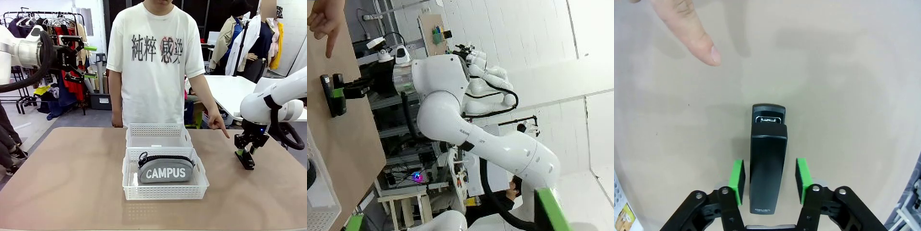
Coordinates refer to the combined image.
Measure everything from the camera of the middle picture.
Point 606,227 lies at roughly 306.4 centimetres from the camera.
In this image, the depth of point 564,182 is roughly 433.5 centimetres.
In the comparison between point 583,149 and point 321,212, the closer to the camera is point 321,212.
